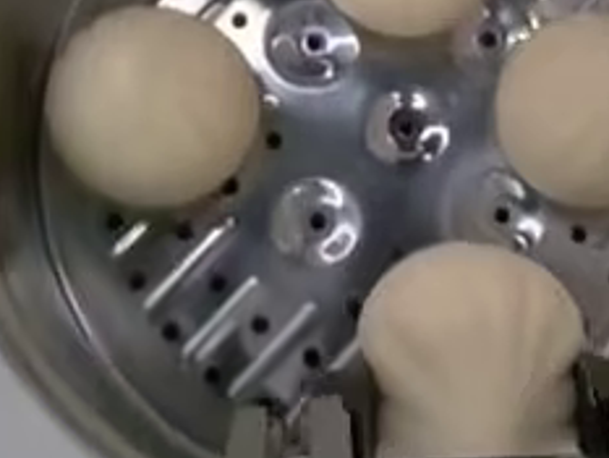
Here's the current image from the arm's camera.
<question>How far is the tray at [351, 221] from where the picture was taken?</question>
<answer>13.3 in.</answer>
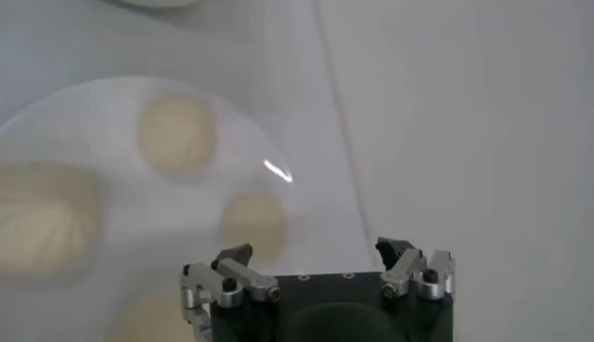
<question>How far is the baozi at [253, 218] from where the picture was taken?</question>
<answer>15.0 in.</answer>
